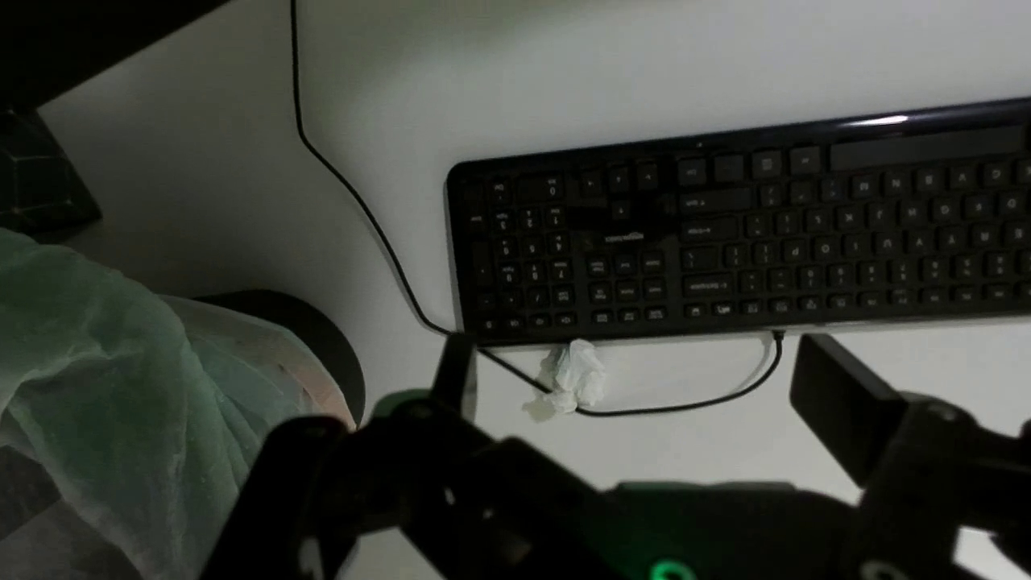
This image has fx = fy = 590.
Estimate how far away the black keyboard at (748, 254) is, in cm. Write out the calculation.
Real size ≈ 13.4 cm
Edges: (737, 131), (755, 328)
Apparent size = √((755 - 737)² + (328 - 131)²) = 198 px
Depth = focal length × real size / apparent size = 590 × 13.4 / 198 = 39.9 cm
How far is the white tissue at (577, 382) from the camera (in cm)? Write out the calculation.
Real size ≈ 5.2 cm
Edges: (568, 412), (591, 344)
Apparent size = √((591 - 568)² + (412 - 344)²) = 72 px
Depth = focal length × real size / apparent size = 590 × 5.2 / 72 = 42.6 cm
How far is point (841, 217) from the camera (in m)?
0.385
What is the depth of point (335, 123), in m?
0.433
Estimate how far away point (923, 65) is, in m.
0.369
